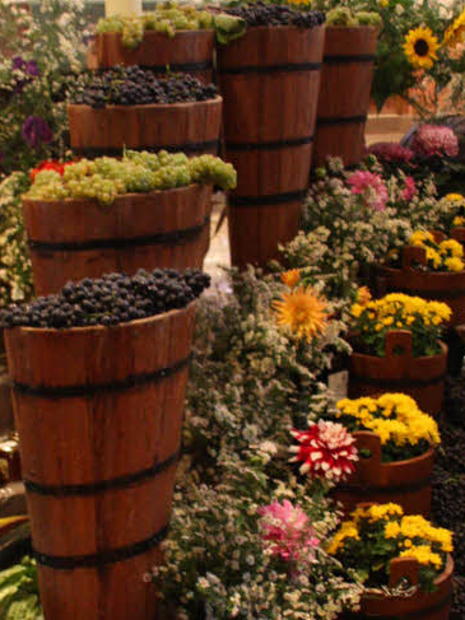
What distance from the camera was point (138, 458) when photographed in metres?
1.79

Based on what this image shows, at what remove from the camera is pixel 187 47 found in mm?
2369

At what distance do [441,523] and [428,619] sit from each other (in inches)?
15.5

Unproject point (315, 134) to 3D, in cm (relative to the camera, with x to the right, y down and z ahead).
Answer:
(24, -52, 304)

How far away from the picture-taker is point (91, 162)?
199cm

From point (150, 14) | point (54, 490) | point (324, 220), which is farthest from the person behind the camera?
point (324, 220)

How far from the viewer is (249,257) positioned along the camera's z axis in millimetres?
2814

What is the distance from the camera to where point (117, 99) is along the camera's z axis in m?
2.15

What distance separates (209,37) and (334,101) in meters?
0.66

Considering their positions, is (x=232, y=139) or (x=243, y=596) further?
(x=232, y=139)

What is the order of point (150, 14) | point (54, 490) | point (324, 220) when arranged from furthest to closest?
point (324, 220)
point (150, 14)
point (54, 490)

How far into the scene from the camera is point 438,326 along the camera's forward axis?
9.24 feet

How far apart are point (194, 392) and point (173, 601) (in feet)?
1.54

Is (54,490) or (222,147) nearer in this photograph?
(54,490)

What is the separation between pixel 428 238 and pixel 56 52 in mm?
1227

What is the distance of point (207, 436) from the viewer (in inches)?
88.7

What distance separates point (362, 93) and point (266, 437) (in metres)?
1.19

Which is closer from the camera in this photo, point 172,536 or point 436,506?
point 172,536

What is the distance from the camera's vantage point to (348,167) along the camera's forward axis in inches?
123

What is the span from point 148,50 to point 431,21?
1.42 meters

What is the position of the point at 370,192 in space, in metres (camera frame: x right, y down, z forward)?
(0.39, -0.34, 2.94)

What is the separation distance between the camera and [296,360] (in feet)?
8.33

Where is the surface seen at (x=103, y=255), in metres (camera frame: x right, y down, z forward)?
(-0.25, -0.11, 1.98)
